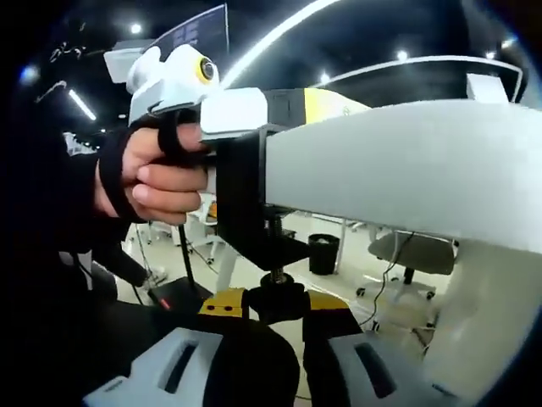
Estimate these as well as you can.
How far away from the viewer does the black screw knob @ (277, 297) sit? ~8.9 cm
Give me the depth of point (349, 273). ~137.4 cm
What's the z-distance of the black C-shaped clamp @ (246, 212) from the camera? ~6.9 cm
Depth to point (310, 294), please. ~9.1 cm
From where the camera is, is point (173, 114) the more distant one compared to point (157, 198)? No
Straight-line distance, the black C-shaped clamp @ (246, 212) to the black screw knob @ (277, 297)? ~5.4 cm
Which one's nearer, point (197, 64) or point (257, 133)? Point (257, 133)
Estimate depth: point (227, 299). ~8.5 cm
